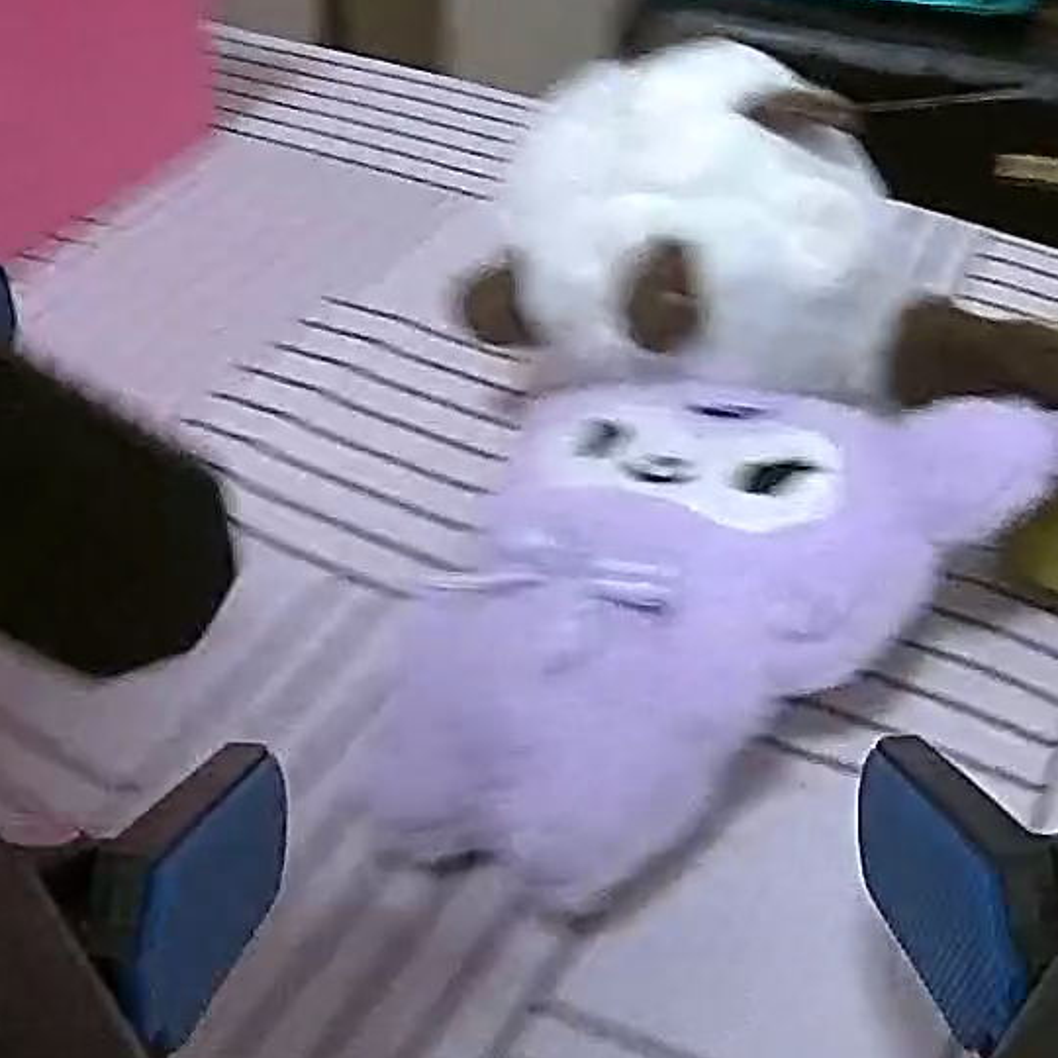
Is the purple plush closer to the image's right edge than to its left edge? Return JSON. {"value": "yes"}
Which way, left or right, should you tell someone standing behind the camera and facing the same way to turn so the purple plush is straight ahead? Return JSON. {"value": "right"}
Dragging the black suitcase located at <1029, 126> to the right in the image: away from the centre or toward the centre? Return JSON. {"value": "away from the centre"}
For someone facing the lens head-on, which arm, right or left, could reach the black suitcase located at <1029, 126> without crossing their body? Return JSON. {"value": "left"}
